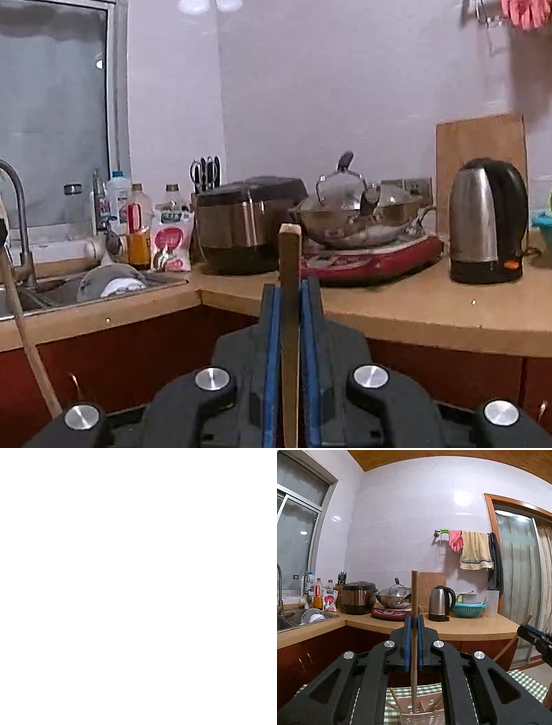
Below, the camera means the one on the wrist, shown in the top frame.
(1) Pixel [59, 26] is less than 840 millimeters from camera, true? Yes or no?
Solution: no
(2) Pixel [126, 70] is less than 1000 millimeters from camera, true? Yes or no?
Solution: no
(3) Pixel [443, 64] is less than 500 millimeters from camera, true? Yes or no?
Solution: no
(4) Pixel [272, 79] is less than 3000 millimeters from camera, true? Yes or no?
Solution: yes
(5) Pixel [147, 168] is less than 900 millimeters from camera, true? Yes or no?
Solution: no
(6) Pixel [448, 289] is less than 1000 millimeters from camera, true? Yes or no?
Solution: yes
